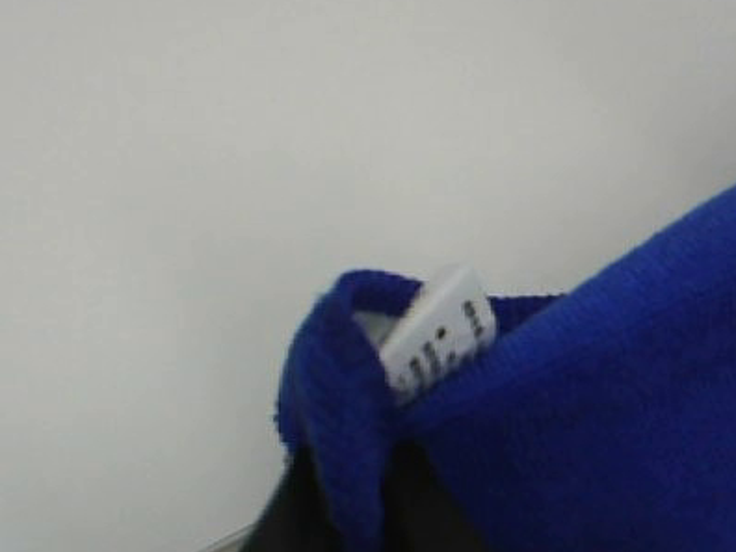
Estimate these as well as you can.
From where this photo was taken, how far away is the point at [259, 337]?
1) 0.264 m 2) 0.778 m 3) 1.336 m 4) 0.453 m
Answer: 1
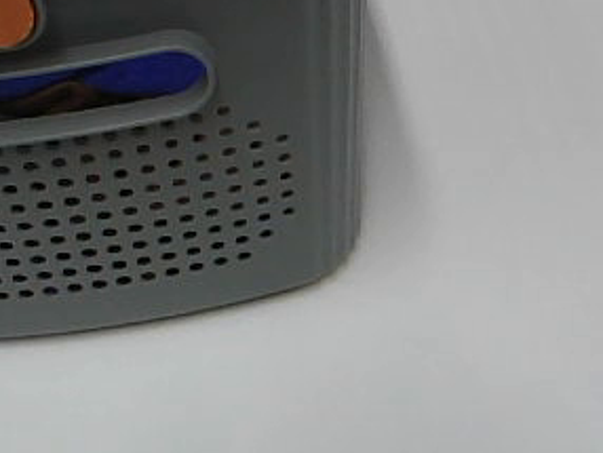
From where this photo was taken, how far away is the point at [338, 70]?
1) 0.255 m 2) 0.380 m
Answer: 2
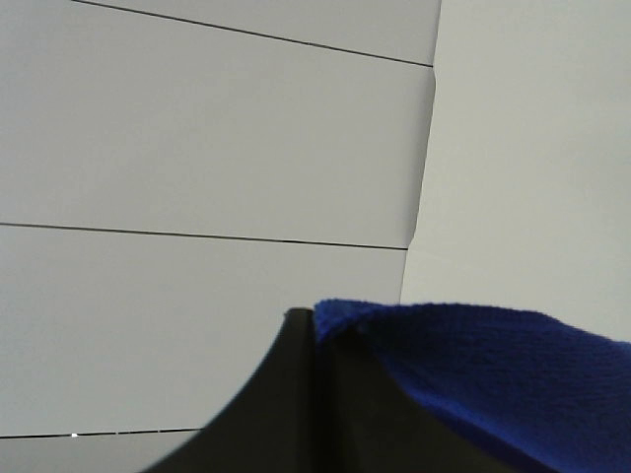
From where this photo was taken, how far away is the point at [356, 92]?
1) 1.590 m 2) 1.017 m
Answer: 2
